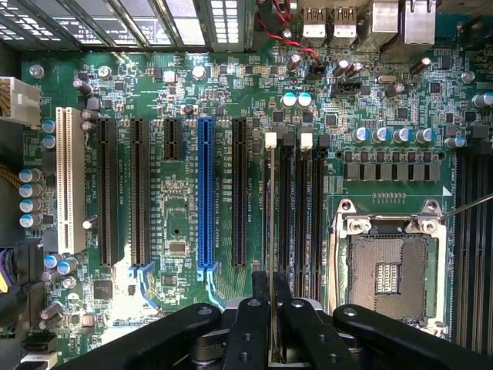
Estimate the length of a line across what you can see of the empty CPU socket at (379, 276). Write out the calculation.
True span ≈ 5.0 cm
Edges: (350, 275), (425, 278)
Apparent span = √((425 - 350)² + (278 - 275)²) = 75 px
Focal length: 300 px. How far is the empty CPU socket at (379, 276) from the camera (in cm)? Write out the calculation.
Depth = focal length · true span / apparent span = 300 · 5.0 / 75 = 20.0 cm
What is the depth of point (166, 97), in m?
0.189
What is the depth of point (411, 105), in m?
0.192
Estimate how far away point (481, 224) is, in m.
0.194
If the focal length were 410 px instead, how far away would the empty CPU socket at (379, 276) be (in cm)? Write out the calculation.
Depth = focal length · true span / apparent span = 410 · 5.0 / 75 = 27.3 cm
